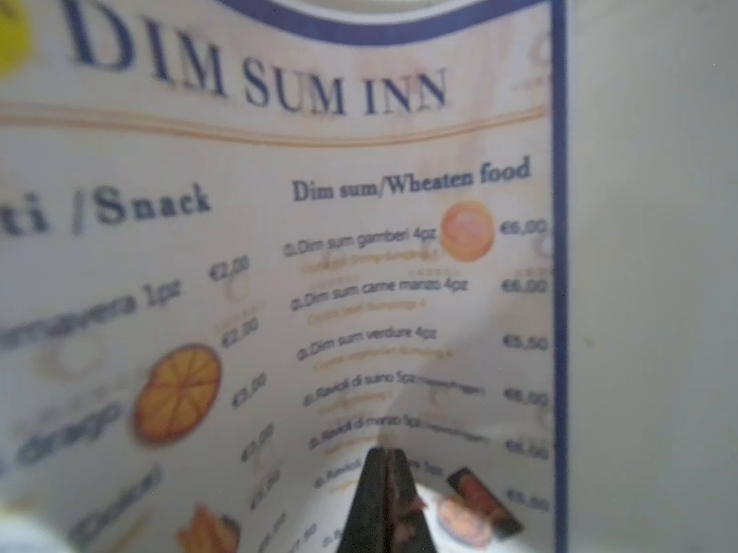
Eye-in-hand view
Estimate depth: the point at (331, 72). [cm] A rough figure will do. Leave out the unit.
8
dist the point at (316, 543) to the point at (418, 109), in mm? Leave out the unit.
121
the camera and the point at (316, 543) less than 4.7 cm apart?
no
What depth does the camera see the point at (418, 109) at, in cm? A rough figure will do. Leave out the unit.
8
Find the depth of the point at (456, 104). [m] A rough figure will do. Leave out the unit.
0.08
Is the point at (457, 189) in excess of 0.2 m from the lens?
no
